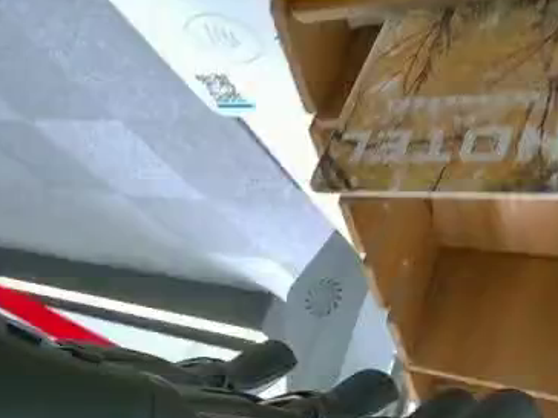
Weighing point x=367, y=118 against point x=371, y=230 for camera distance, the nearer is point x=367, y=118.
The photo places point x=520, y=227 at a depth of 9.2 inches.
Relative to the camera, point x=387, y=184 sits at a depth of 4.8 inches.
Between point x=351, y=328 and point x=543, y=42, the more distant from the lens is point x=351, y=328.
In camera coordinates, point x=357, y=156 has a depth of 5.2 inches.
